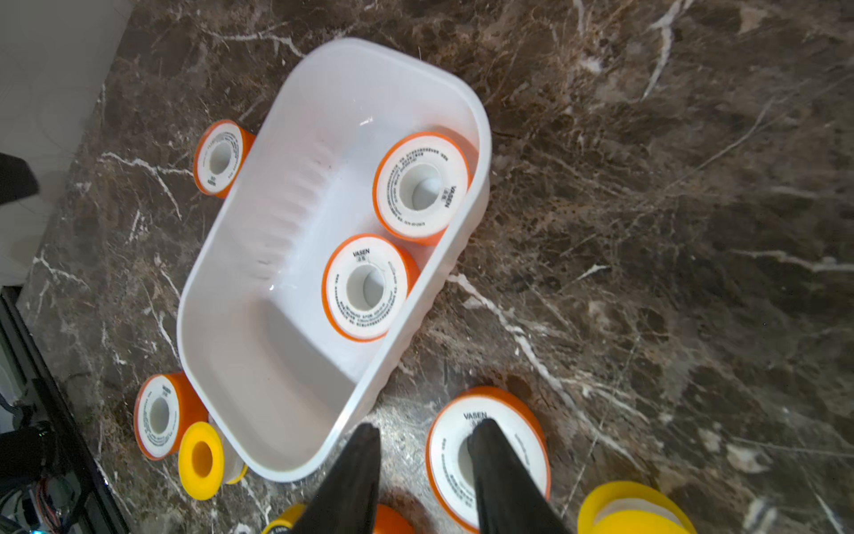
**Which gripper side, right or left, should face the orange sealing tape spool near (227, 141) for a sideways push, as the camera sees it?**
left

**Sweeping your eyes across from the right edge, would the orange sealing tape spool be seen after or before the midpoint?**
after

